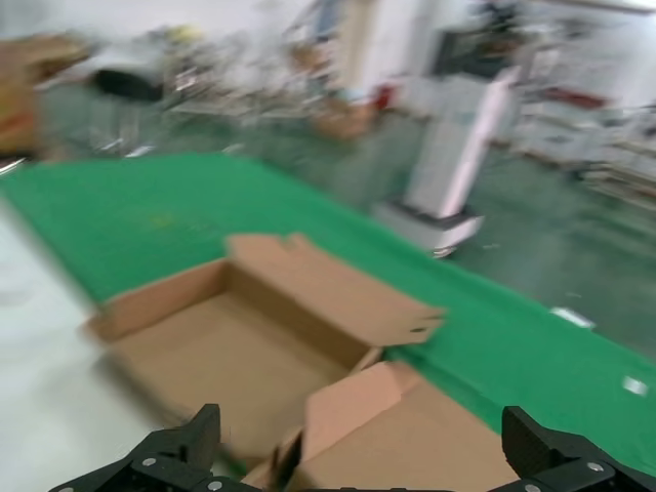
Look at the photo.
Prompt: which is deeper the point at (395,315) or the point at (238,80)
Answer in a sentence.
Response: I'd go with the point at (238,80).

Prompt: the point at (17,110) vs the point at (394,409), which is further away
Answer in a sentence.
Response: The point at (17,110) is further.

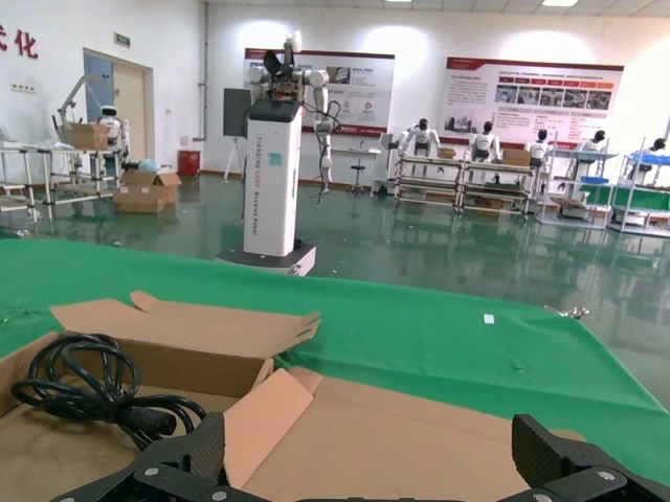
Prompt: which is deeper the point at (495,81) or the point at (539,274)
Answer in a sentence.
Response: I'd go with the point at (495,81).

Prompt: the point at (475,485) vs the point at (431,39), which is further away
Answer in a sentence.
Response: The point at (431,39) is further.

